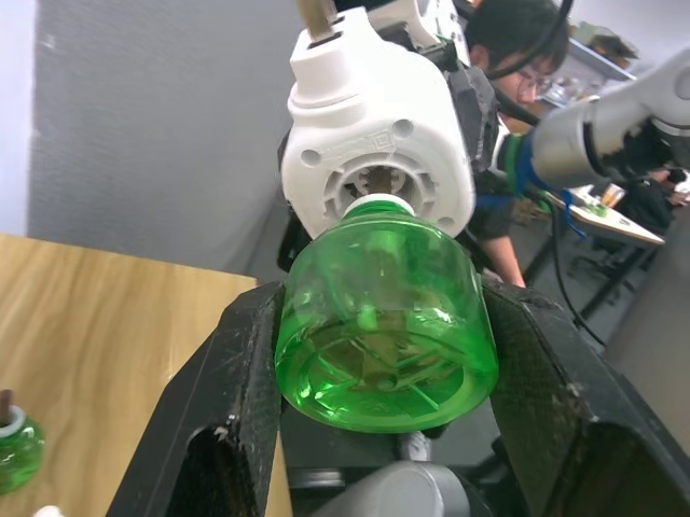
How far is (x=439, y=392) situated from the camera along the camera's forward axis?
8.6cm

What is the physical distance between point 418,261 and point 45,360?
38.7 centimetres

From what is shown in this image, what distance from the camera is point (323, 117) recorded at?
0.11 meters

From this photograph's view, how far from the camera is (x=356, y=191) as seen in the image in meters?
0.12

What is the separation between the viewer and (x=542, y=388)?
66 mm

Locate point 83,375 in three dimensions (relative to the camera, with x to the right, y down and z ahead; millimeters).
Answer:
(-218, 99, 353)

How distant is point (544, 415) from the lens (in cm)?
6.5

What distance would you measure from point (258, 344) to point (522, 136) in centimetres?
34.3

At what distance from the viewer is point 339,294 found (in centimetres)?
8.1

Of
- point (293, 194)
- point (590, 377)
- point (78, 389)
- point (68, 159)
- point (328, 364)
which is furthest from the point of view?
point (68, 159)

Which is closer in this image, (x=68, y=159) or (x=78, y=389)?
(x=78, y=389)

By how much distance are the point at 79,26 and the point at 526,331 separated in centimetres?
72.2

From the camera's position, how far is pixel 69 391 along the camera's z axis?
0.34m

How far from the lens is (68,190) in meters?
0.71

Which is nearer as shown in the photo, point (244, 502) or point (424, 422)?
point (244, 502)

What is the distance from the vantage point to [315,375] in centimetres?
8.5

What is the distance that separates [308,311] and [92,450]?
31.2cm

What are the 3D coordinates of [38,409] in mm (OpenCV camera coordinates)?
(-230, 115, 317)

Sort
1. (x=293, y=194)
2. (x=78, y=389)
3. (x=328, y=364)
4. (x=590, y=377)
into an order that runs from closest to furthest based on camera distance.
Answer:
(x=590, y=377) < (x=328, y=364) < (x=293, y=194) < (x=78, y=389)

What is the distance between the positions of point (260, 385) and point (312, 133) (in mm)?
65

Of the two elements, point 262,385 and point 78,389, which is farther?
point 78,389

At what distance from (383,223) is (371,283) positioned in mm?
16

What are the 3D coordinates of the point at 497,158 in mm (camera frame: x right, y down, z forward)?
(134, -86, 365)
